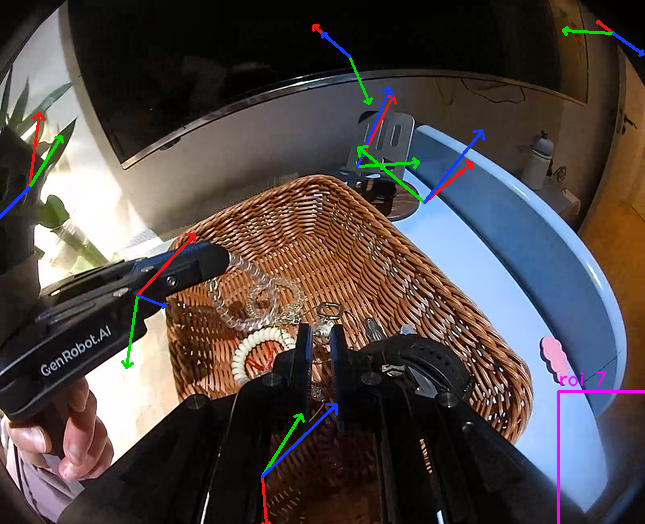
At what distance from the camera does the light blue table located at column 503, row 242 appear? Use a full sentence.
In camera coordinates, the light blue table located at column 503, row 242 has a depth of 21.1 cm.
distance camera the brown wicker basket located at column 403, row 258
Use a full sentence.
The distance from the camera to the brown wicker basket located at column 403, row 258 is 17.7 cm.
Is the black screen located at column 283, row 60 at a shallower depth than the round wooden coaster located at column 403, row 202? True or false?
true
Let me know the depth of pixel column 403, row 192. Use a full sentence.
As far as I can tell, pixel column 403, row 192 is 30.6 cm from the camera.
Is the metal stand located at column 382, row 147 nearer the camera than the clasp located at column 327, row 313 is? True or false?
false
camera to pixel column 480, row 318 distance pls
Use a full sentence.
Along the camera's viewing axis, pixel column 480, row 318 is 13.1 cm out.
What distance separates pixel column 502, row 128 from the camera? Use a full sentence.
The estimated depth of pixel column 502, row 128 from the camera is 37.1 cm.
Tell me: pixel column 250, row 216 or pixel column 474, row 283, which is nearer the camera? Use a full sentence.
In the depth comparison of pixel column 250, row 216 and pixel column 474, row 283, the closer one is pixel column 474, row 283.
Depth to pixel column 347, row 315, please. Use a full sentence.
The distance between the camera and pixel column 347, row 315 comes out to 20.6 cm.
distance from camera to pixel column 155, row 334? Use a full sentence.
The distance between the lens and pixel column 155, row 334 is 24.3 cm.
